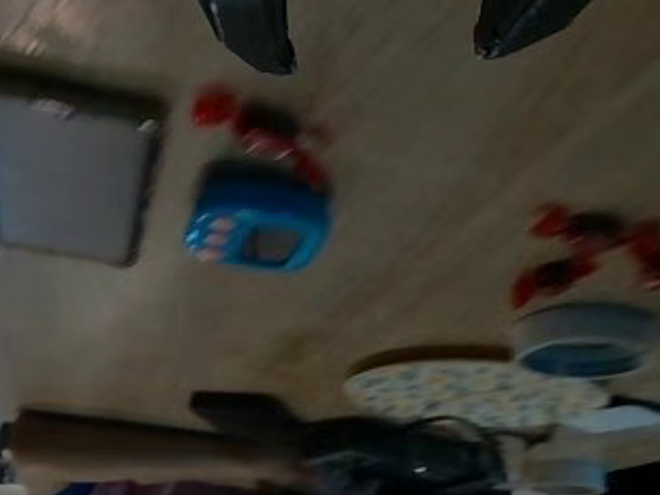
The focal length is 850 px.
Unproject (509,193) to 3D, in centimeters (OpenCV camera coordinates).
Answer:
(7.4, -2.3, 36.1)

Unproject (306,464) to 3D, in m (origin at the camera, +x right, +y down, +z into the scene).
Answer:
(-0.022, 0.206, 0.852)

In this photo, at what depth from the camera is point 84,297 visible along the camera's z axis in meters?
0.535

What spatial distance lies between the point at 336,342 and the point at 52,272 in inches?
7.61

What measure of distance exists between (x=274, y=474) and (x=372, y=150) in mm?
647

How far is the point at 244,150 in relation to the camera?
34.2 cm

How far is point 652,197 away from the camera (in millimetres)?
353

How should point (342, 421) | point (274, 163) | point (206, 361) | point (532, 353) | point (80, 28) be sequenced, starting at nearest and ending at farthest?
point (80, 28) → point (274, 163) → point (532, 353) → point (206, 361) → point (342, 421)

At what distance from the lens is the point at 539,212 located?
37.4 centimetres

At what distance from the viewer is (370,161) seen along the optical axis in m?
0.343

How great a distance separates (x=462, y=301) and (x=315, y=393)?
10.54 inches

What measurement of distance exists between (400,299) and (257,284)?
8.1 cm

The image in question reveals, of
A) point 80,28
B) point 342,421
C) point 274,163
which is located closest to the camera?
point 80,28

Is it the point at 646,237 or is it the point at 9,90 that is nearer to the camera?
the point at 9,90

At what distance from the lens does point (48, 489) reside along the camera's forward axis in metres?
0.916

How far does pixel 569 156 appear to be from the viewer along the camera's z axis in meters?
0.328

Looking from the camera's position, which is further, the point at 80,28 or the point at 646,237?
the point at 646,237

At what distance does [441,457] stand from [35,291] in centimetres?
44.0

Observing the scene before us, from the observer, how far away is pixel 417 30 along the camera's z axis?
263 mm

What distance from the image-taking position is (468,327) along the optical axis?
0.533 m

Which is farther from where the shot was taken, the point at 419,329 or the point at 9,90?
the point at 419,329

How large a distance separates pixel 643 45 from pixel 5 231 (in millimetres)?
300

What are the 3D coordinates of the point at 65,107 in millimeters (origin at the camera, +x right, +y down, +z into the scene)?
(-94, -50, 305)
